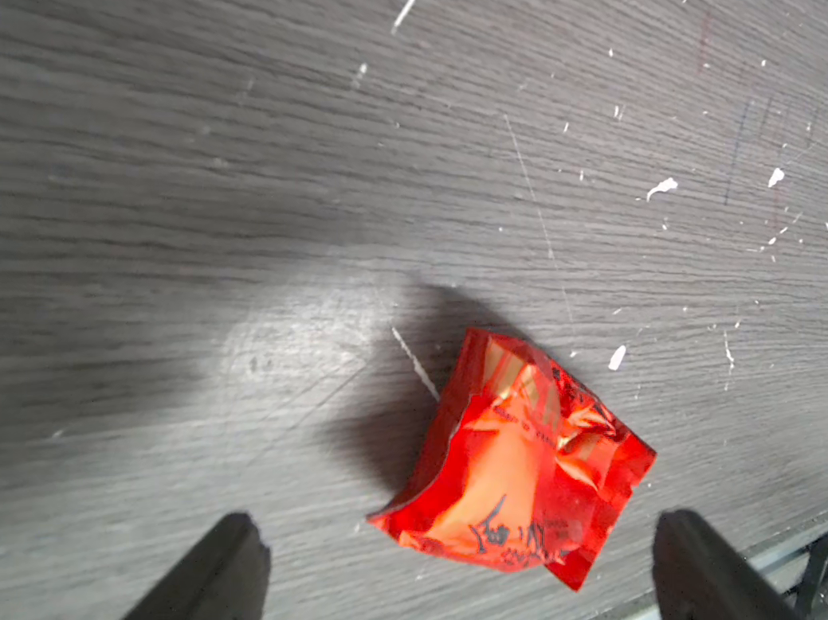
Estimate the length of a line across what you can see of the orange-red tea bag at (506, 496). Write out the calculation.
True size ≈ 5.5 cm
Opposite edges: (472, 562), (571, 377)
Size in the image = √((571 - 472)² + (562 - 377)²) = 210 px
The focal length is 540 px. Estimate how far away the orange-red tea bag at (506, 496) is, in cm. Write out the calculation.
Distance = focal length × true size / size in the image = 540 × 5.5 / 210 = 14.1 cm
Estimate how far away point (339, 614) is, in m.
0.155
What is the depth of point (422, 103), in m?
0.131
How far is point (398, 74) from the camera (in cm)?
12.6
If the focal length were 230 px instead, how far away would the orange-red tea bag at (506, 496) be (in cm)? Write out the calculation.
Distance = focal length × true size / size in the image = 230 × 5.5 / 210 = 6.0 cm
